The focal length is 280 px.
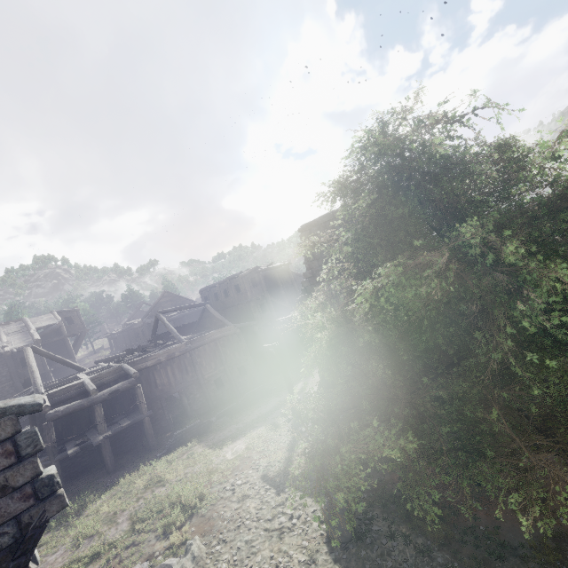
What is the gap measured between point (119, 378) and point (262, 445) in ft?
36.8

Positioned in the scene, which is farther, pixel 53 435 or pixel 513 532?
pixel 53 435

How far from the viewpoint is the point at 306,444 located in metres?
4.91

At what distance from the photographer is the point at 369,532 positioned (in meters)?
8.47

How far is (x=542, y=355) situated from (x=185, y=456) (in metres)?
16.8

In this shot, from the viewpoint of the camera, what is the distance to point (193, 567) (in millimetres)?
7785

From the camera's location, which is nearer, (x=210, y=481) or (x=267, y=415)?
(x=210, y=481)

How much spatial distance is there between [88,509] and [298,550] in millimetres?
10410

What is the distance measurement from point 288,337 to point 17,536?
29.1 m

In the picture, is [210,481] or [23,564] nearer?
[23,564]

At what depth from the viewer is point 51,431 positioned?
593 inches

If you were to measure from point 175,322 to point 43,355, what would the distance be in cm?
1989

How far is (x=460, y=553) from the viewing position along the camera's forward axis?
737 centimetres

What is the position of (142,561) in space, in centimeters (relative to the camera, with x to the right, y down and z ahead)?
(-470, 922, 944)

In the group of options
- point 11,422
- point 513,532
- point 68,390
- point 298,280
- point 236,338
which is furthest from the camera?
point 298,280

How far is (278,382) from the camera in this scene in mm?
25375

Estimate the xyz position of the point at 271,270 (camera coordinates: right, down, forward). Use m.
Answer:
(-1.41, -1.51, 31.14)

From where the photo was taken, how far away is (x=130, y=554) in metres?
9.74

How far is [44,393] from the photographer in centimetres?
1725

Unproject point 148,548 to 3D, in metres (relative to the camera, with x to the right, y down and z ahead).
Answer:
(-4.74, 9.25, 9.95)

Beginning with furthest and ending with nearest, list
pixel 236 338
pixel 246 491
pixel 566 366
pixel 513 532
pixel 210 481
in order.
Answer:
pixel 236 338 > pixel 210 481 > pixel 246 491 > pixel 513 532 > pixel 566 366

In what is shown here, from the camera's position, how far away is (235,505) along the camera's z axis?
11016 mm

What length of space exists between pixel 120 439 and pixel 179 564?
12.9 metres
